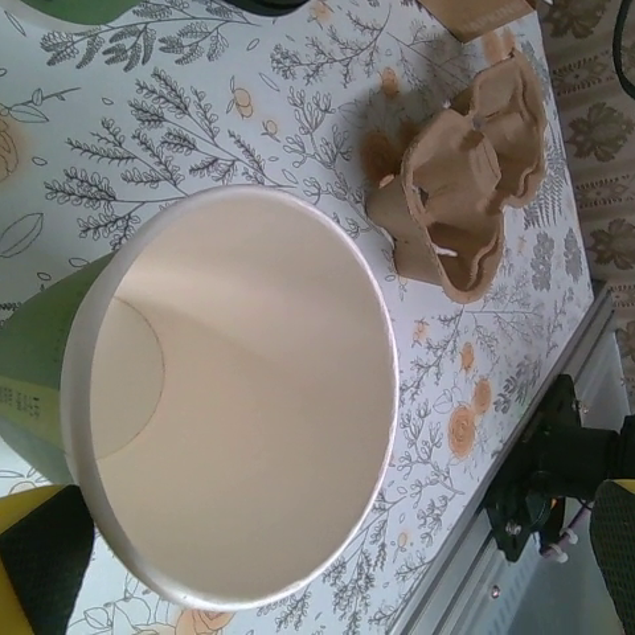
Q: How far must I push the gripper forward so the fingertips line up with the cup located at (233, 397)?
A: 8.0 centimeters
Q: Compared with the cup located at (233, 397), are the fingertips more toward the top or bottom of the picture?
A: bottom
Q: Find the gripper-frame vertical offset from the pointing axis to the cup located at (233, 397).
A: 3.2 centimeters down
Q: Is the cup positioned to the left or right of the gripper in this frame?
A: left
